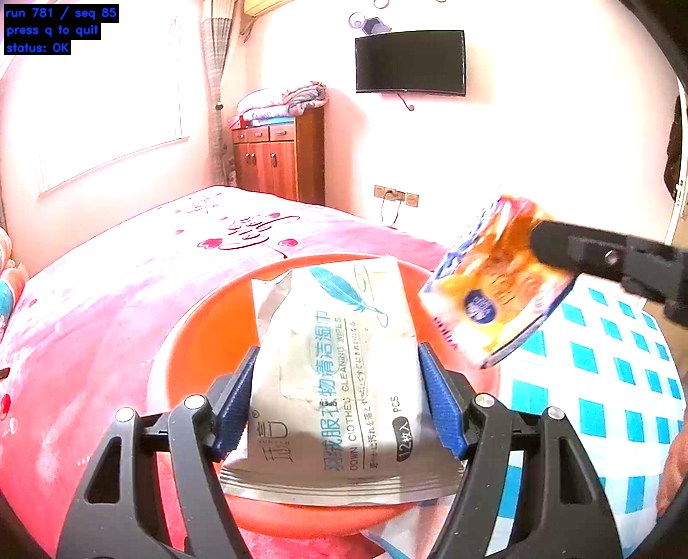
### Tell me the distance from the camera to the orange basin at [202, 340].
17.3 centimeters.

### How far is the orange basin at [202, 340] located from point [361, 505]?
15.4 centimeters.

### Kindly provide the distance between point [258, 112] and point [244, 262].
159.5 centimeters.

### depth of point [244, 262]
68.0 centimeters.

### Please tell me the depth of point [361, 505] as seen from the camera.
7.5 centimeters.

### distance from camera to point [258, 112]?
163.4 centimeters.

